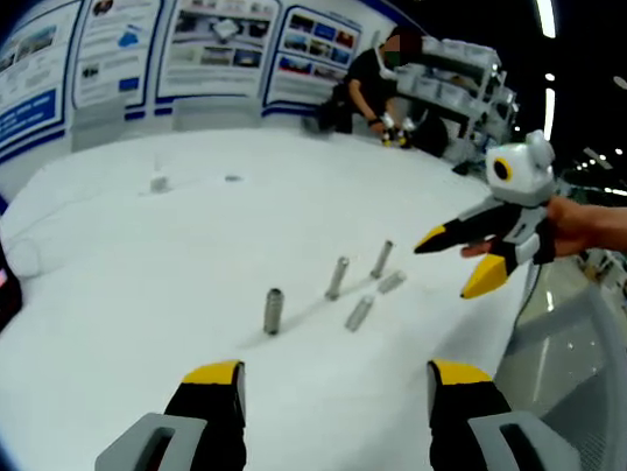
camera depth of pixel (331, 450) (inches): 5.6
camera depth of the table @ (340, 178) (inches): 26.0
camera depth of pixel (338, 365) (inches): 8.4
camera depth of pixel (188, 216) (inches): 14.8
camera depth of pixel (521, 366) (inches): 8.7
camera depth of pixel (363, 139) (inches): 55.1
